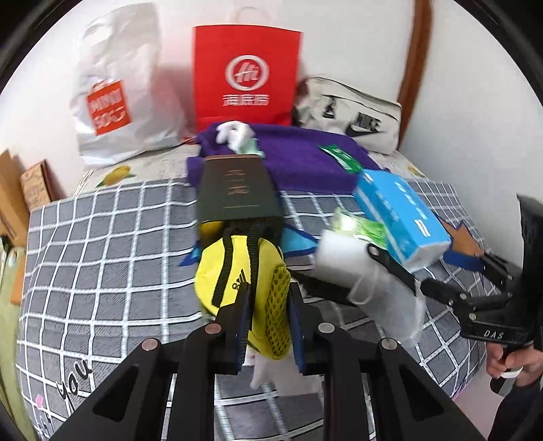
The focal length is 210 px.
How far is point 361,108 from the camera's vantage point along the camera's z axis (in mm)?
428

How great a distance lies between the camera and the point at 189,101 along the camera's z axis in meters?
0.39

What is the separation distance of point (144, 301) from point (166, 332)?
0.136 ft

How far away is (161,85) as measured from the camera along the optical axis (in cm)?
27.4

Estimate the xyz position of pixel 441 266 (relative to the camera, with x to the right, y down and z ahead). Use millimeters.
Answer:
(270, 47, 238)

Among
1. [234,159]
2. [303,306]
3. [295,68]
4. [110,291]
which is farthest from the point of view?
[295,68]

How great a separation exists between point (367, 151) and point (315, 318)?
1.459 feet

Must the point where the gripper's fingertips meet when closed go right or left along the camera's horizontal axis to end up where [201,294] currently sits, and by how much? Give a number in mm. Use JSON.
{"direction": "left", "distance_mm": 44}

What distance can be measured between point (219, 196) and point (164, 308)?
119 mm

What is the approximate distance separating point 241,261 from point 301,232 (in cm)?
14.5

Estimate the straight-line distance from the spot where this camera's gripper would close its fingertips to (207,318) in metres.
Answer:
0.07

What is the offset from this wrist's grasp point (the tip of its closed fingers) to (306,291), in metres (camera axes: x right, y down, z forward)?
(0.038, 0.021, 0.069)

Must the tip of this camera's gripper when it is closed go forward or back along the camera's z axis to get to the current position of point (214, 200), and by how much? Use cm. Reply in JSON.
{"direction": "forward", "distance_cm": 5.9}

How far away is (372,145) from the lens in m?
0.48

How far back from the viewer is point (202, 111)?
384mm

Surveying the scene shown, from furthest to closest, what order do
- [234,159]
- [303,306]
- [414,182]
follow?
[414,182], [234,159], [303,306]

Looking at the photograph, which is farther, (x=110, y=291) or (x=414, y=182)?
(x=414, y=182)

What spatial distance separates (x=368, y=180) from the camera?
0.28 m

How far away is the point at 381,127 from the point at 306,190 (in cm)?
37.3

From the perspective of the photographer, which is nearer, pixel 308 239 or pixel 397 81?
pixel 308 239

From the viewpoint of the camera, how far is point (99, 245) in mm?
203

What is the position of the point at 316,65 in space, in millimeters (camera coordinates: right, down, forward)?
(140, -496, 444)

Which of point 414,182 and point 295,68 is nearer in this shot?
point 295,68

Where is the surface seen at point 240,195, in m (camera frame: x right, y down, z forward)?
(-0.027, -0.039, 0.197)

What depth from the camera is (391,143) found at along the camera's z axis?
1.618 ft

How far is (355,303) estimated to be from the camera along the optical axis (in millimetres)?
180

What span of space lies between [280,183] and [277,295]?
219 millimetres
